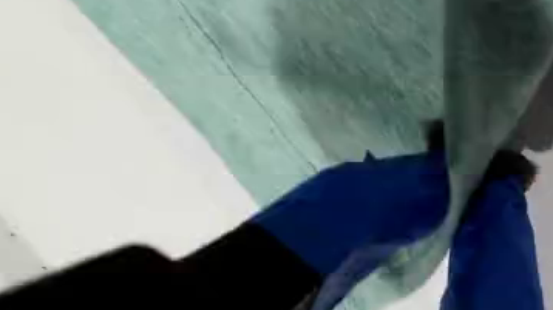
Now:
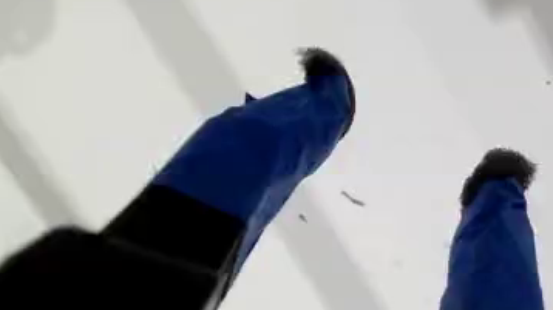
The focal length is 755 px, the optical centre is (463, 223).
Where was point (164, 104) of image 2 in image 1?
out of view
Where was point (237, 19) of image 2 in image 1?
out of view
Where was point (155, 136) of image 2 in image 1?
out of view
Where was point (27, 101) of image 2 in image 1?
out of view
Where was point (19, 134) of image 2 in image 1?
out of view
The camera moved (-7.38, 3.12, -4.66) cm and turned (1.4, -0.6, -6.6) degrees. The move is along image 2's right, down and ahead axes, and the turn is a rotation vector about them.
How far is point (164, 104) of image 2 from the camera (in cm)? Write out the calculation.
In image 1: out of view, so can't triangulate
Estimated depth ≈ 32.7 cm
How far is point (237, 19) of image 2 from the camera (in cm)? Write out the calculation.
In image 1: out of view, so can't triangulate
Estimated depth ≈ 28.8 cm
